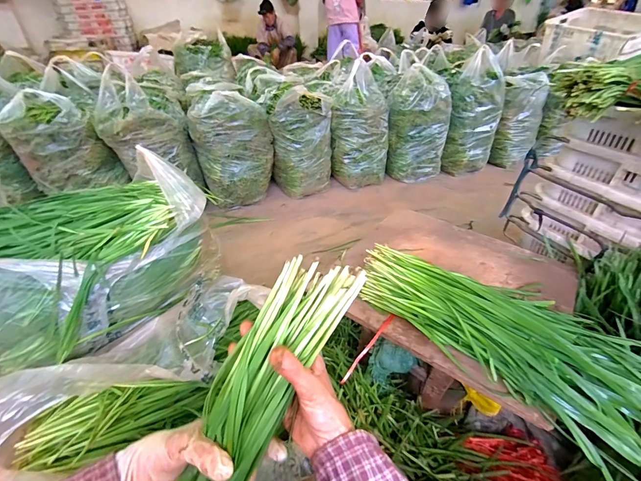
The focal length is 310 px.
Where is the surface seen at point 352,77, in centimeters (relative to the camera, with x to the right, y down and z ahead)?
(14.9, -75.1, 144.9)

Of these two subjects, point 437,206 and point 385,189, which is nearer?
point 437,206

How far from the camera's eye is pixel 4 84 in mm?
1430

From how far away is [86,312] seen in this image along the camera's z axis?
0.603m

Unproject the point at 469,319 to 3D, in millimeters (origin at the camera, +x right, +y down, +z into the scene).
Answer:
(232, 123, 492)

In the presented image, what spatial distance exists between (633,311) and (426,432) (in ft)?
1.505

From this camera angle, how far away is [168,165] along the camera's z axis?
680 mm

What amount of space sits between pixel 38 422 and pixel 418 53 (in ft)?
8.136

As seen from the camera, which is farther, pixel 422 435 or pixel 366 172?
pixel 366 172

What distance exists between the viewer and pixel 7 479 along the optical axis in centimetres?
43.4

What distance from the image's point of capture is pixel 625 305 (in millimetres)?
585

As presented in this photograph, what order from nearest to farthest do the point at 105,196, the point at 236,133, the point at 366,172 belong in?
1. the point at 105,196
2. the point at 236,133
3. the point at 366,172

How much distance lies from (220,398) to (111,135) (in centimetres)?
133.0

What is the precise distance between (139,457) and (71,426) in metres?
0.340

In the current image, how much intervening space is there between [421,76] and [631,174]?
1105 millimetres

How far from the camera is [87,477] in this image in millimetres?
289

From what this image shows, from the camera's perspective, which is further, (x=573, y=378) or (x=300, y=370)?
(x=573, y=378)

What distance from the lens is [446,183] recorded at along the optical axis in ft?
5.868

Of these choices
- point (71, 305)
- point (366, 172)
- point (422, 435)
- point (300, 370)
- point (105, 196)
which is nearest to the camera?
point (300, 370)

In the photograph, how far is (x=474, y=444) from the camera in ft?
2.299

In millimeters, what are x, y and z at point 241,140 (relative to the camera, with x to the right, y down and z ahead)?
(-358, -449, 1415)

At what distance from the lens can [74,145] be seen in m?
1.250

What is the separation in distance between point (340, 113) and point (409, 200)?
0.549 m
